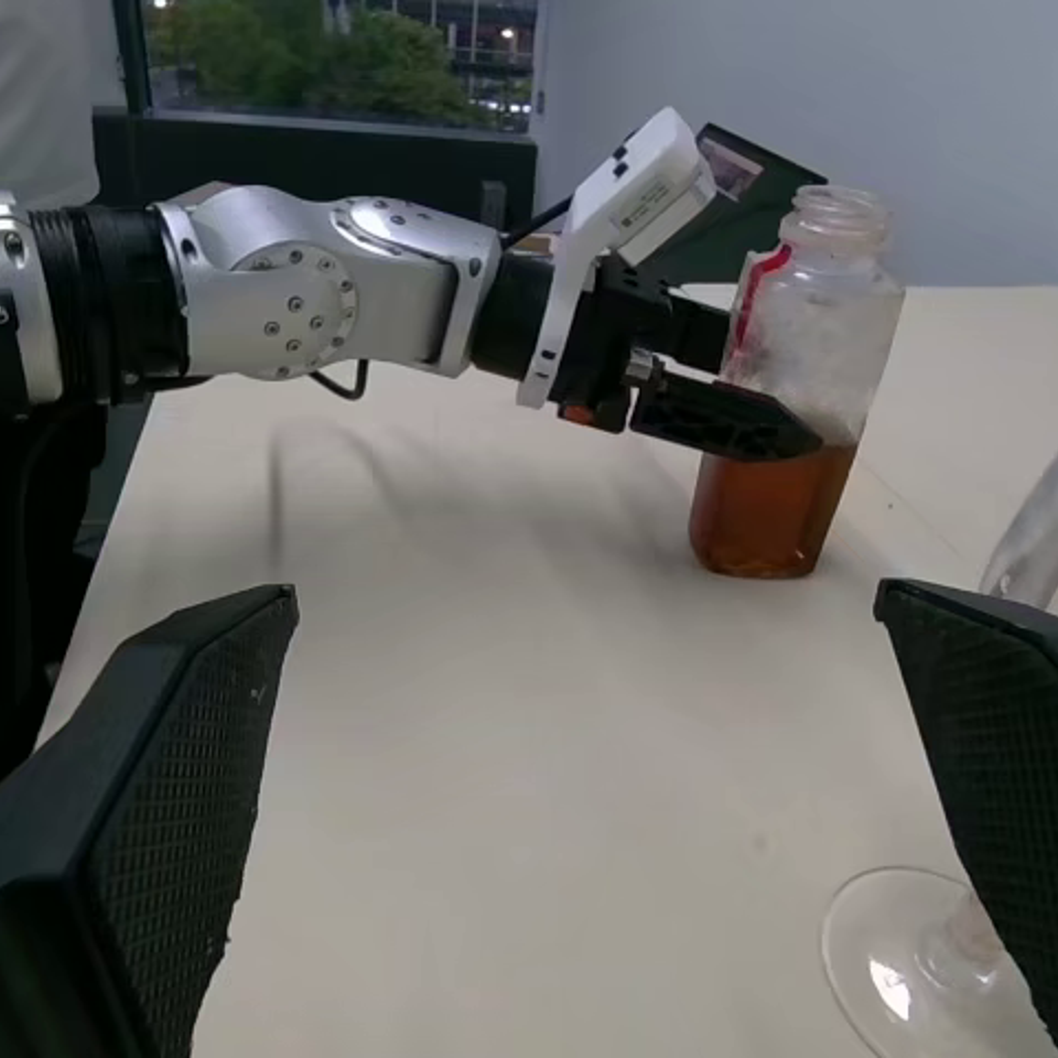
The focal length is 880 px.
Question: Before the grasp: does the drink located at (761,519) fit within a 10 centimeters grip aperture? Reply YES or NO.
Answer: YES.

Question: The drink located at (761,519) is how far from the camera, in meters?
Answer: Roughly 0.360 meters.

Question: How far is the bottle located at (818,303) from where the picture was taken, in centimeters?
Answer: Roughly 31.2 centimeters.

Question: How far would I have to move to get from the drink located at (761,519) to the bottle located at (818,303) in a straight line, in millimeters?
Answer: Roughly 91 millimeters.

